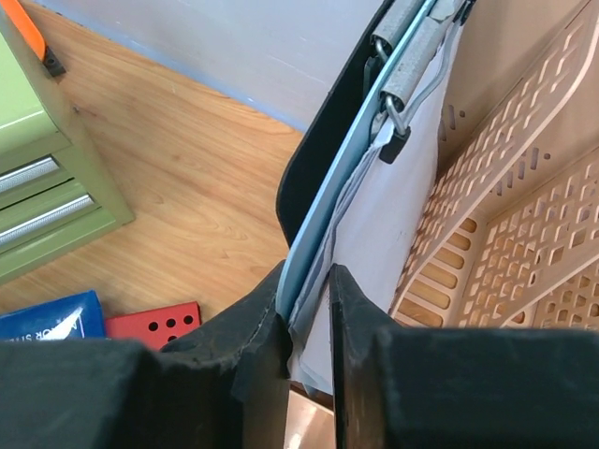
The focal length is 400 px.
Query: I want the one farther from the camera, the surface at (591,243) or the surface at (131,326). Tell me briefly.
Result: The farther one is the surface at (131,326).
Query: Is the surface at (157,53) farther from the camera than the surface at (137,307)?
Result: yes
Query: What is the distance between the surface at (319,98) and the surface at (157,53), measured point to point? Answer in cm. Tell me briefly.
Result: Straight line: 21.1cm.
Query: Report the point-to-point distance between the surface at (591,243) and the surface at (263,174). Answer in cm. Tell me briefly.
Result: The distance is about 31.3cm.
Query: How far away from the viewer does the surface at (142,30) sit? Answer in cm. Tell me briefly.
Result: About 45.8cm.
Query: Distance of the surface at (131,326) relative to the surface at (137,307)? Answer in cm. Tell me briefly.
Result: Close to 3.0cm.
